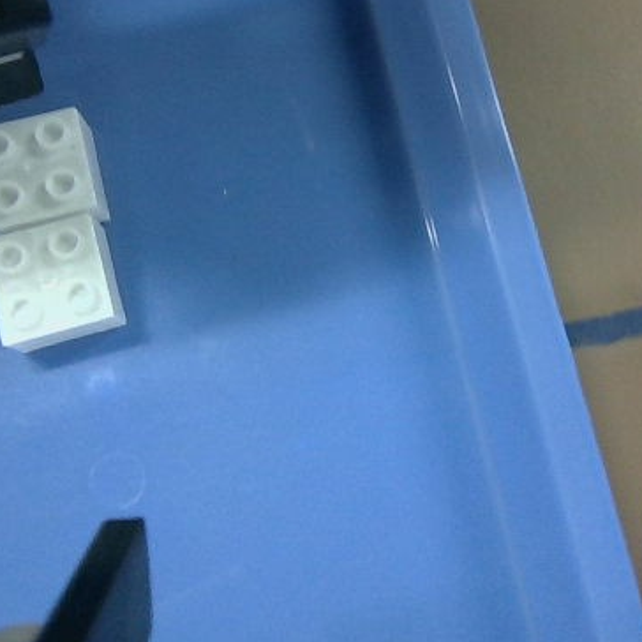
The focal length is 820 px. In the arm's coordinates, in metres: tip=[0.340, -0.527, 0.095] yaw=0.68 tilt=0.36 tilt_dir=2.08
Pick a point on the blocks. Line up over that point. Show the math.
Blocks: pixel (43, 223)
Spot straight below the gripper: (353, 499)
Offset right in the picture ≈ -0.094 m
Offset up in the picture ≈ 0.082 m
Picture right, in the arm's axes = (cos(yaw), sin(yaw)) = (cos(0.68), sin(0.68)) = (0.778, 0.629)
Picture up, in the arm's axes = (-sin(yaw), cos(yaw)) = (-0.629, 0.778)
Move = offset right * picture right + offset up * picture up = -0.094 * (0.778, 0.629) + 0.082 * (-0.629, 0.778) = (-0.125, 0.005) m
Target = tip + move = (0.340, -0.527) + (-0.125, 0.005) = (0.215, -0.522) m
Length of the move = sqrt((-0.125)^2 + 0.005^2) = 0.125 m
Lined up to begin with (within 0.02 m)? 0.125 >= 0.02, so no
